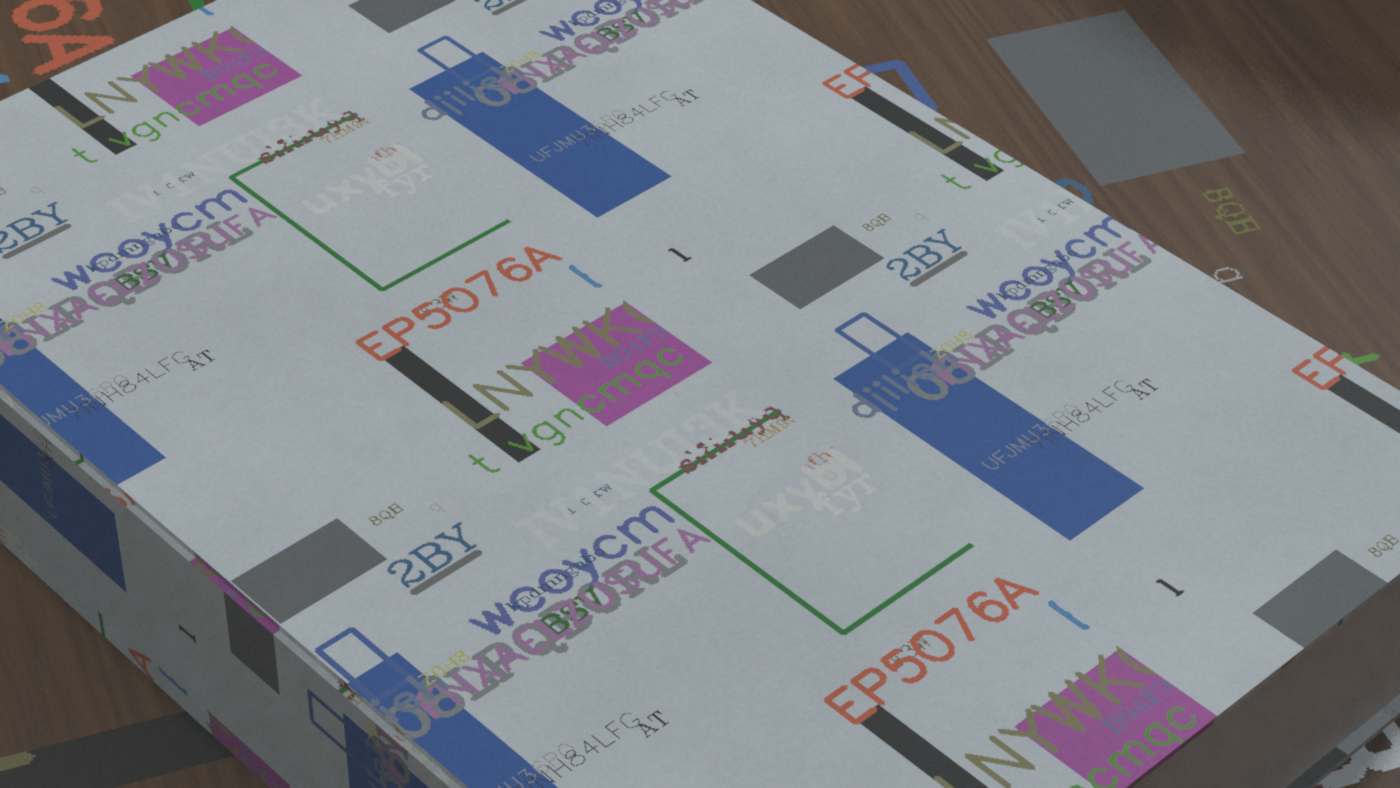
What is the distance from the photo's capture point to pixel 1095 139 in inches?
19.89

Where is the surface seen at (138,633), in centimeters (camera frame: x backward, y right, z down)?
(-40.6, -7.4, 3.2)

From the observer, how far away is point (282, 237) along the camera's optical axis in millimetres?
430

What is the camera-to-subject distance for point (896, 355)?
41.3 cm

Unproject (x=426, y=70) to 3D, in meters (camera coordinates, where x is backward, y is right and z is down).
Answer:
(-0.460, -0.041, -0.049)

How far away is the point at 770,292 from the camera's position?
422 millimetres

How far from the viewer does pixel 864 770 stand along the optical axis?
357 millimetres

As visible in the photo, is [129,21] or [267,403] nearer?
[267,403]

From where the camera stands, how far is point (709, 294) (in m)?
0.422

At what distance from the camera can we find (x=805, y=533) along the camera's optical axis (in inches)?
15.21

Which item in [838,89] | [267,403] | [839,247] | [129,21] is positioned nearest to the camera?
[267,403]

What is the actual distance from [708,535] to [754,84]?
9.8cm

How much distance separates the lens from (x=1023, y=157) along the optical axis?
50.1cm

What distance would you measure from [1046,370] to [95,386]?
127mm

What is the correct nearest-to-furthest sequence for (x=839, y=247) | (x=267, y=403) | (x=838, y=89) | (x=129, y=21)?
(x=267, y=403)
(x=839, y=247)
(x=838, y=89)
(x=129, y=21)

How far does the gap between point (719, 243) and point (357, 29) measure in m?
0.075

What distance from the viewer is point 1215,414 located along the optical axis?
40.5cm

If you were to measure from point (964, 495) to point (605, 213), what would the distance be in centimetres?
7.5

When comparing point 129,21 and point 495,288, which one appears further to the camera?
point 129,21

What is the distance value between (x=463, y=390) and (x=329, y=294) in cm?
2.8

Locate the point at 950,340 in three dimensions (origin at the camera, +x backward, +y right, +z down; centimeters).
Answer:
(-41.5, 3.4, -0.7)

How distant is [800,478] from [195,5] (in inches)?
7.34
